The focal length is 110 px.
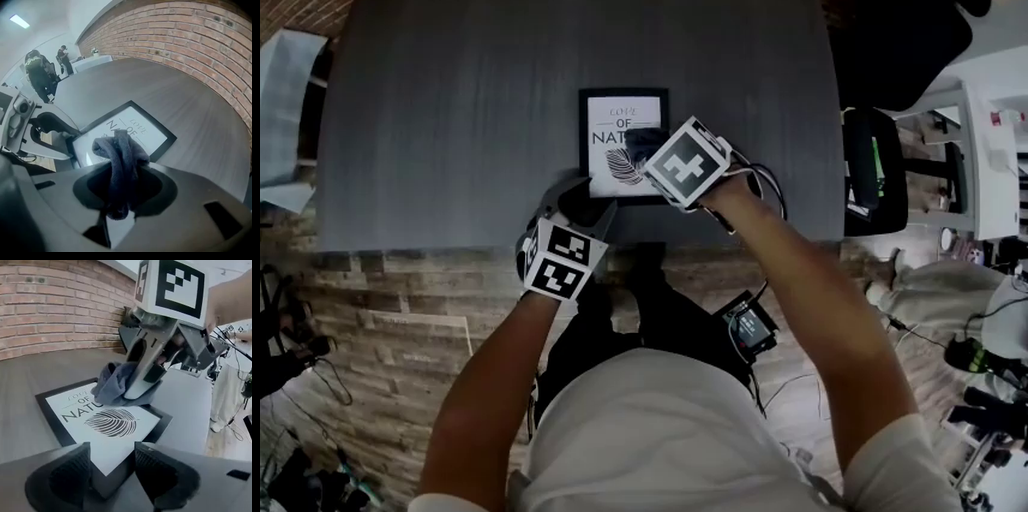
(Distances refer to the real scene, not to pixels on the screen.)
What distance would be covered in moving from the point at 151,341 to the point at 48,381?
0.264m

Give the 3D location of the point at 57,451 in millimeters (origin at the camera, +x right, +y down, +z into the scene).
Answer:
(-46, 45, 60)

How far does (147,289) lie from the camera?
8.4cm

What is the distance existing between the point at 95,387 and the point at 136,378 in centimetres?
6.5

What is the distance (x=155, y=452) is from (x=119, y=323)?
1086mm

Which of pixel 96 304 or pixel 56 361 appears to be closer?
pixel 56 361

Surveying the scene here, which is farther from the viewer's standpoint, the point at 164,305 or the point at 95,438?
the point at 95,438

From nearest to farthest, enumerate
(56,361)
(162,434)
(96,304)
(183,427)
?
(162,434)
(183,427)
(56,361)
(96,304)

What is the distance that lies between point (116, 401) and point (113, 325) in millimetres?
934

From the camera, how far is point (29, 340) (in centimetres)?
46.7

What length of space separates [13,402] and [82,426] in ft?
0.539

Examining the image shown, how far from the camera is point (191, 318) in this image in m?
0.096

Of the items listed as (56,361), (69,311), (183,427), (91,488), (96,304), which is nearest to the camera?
(91,488)

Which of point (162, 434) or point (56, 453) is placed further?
point (162, 434)

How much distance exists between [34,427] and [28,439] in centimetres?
2.2

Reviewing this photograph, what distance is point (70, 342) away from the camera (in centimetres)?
67.5

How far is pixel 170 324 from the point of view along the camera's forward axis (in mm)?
108

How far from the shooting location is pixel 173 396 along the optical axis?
0.267 meters

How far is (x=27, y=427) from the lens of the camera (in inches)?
4.65

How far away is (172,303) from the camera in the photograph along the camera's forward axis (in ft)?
0.292

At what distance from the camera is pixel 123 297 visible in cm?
86.9

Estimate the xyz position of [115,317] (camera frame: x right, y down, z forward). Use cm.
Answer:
(-8.4, -60.2, 89.2)

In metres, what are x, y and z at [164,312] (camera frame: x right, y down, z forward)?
(0.038, -0.068, 0.093)
